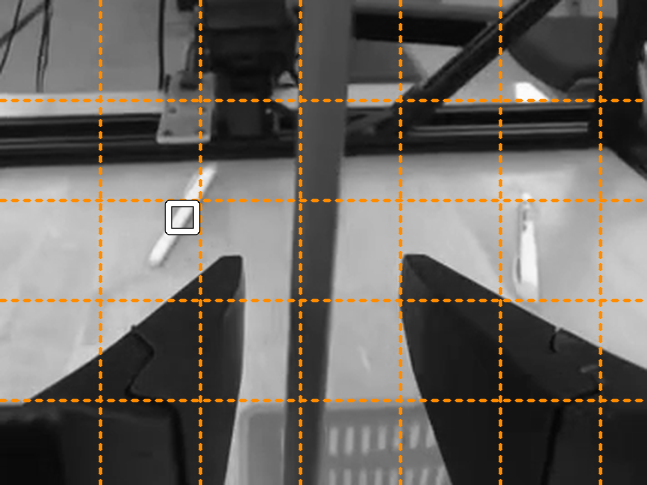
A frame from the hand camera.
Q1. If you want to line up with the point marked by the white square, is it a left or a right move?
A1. left

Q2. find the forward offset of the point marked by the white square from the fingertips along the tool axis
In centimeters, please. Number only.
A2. 33.2

